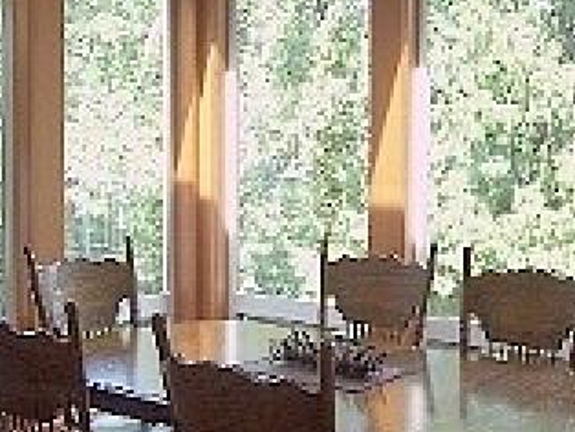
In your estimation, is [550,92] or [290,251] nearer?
[550,92]

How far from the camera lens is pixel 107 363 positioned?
353 cm

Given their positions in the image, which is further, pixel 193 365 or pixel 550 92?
pixel 550 92

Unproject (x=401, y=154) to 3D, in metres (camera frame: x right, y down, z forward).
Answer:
(0.53, -0.28, 5.42)

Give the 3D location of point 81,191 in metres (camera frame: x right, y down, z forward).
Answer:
(-1.00, -0.12, 5.71)

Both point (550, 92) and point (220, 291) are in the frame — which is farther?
point (220, 291)

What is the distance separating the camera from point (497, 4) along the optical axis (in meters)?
5.16

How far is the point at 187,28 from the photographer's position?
20.2 feet

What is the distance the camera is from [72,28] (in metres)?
5.61

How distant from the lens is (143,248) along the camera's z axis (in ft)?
20.1

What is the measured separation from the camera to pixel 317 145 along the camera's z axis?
19.2 ft

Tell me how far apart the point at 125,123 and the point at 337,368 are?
9.62ft

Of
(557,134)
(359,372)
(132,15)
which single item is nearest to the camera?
(359,372)

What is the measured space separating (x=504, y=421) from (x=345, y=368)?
1.92 ft

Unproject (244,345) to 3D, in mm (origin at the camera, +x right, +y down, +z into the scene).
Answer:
(-137, 413, 3771)

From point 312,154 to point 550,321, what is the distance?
2342 millimetres

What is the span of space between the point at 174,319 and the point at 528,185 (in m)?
2.15

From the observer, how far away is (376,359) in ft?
11.3

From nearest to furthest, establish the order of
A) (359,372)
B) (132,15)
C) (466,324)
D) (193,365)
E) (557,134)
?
1. (193,365)
2. (359,372)
3. (466,324)
4. (557,134)
5. (132,15)

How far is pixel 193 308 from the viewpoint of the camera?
6318 millimetres

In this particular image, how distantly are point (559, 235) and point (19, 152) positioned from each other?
2.44 meters

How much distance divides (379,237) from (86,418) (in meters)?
2.73

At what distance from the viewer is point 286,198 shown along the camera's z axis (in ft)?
19.7
